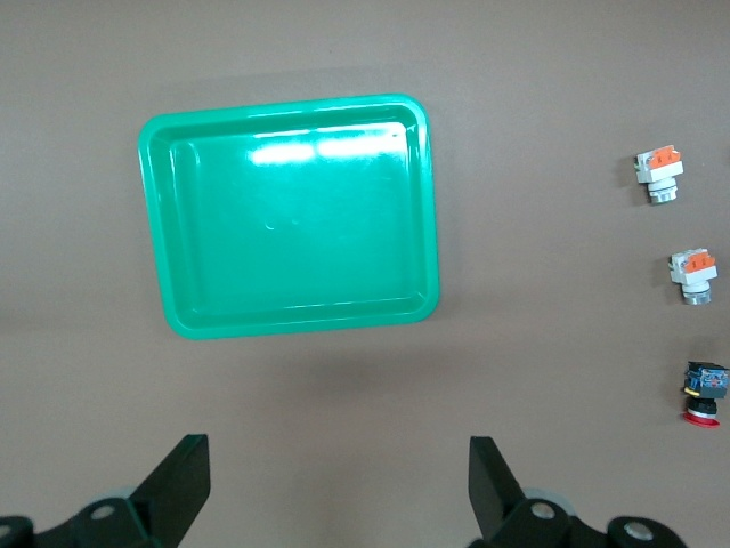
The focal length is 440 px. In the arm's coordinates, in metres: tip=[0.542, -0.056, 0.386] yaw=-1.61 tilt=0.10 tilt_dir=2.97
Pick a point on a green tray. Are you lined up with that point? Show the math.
Green tray: pixel (292, 216)
Spot straight below the gripper: (364, 271)
Error right in the picture ≈ -0.086 m
Error up in the picture ≈ 0.069 m
Picture right, in the arm's axes = (cos(yaw), sin(yaw)) = (cos(-1.61), sin(-1.61)) = (-0.039, -0.999)
Picture up, in the arm's axes = (-sin(yaw), cos(yaw)) = (0.999, -0.039)
Move = error right · picture right + error up · picture up = -0.086 · (-0.039, -0.999) + 0.069 · (0.999, -0.039) = (0.072, 0.083) m
Goal = tip + move = (0.542, -0.056) + (0.072, 0.083) = (0.614, 0.027) m
Length of the move = √(0.072² + 0.083²) = 0.110 m
Lined up (within 0.02 m)? 0.110 ≥ 0.02, so no
